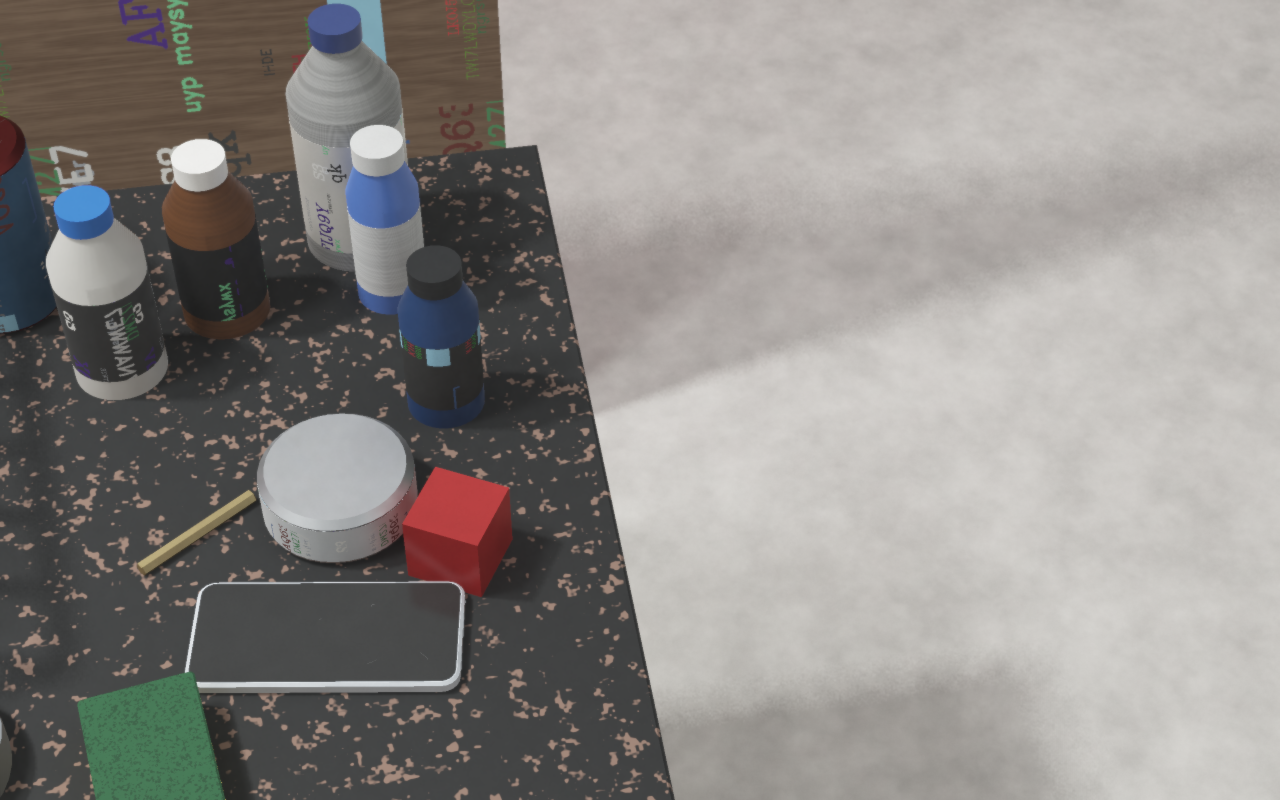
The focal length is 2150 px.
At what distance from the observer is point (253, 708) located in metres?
1.096

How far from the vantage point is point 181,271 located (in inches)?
49.16

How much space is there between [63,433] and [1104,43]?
1659 millimetres

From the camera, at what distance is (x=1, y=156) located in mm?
1207

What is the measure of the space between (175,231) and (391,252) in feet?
0.407

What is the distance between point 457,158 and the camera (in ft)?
4.577

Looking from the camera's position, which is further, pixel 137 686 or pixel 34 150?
pixel 34 150

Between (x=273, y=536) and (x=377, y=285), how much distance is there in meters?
0.186

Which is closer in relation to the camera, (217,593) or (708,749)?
(217,593)

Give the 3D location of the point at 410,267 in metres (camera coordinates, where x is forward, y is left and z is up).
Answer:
(1.166, 0.124, 0.072)

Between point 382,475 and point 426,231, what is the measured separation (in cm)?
23.8

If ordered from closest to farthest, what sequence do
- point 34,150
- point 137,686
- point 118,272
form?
point 137,686 → point 118,272 → point 34,150

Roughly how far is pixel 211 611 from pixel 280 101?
0.741 metres

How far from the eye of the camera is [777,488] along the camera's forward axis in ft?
6.808

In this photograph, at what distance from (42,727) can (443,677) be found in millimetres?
203

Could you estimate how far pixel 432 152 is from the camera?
1.840 meters

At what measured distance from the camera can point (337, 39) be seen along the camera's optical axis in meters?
1.216

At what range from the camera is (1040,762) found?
1.859m

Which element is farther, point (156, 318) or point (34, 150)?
point (34, 150)

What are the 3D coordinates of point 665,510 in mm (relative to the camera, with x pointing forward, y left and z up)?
(2056, -24, -106)

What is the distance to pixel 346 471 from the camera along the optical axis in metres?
1.161

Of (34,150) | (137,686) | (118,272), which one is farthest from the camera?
(34,150)

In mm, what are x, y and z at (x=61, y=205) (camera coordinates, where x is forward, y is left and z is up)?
(1170, 315, 106)
